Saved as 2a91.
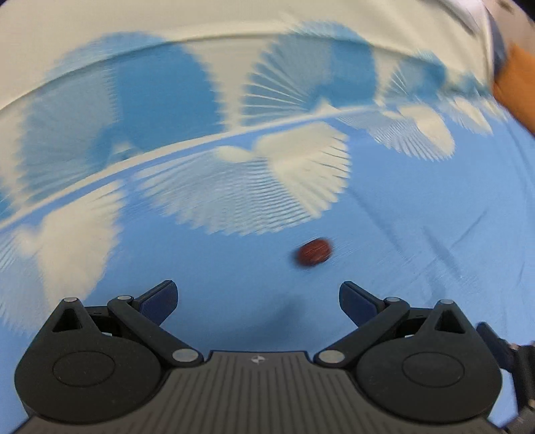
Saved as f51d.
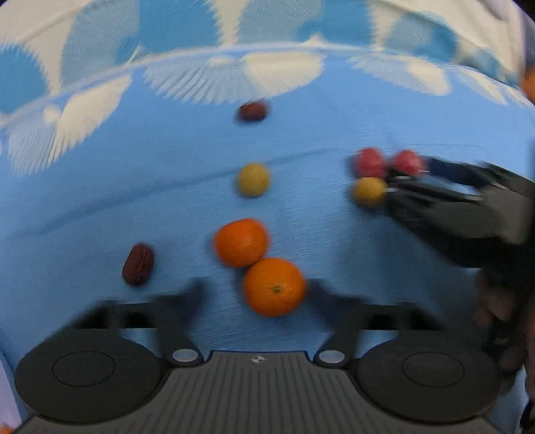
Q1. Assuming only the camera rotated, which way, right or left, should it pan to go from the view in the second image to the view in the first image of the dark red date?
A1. Left.

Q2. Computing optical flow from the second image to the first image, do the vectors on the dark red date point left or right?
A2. Right.

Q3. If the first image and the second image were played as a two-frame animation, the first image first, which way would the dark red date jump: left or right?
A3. Left.

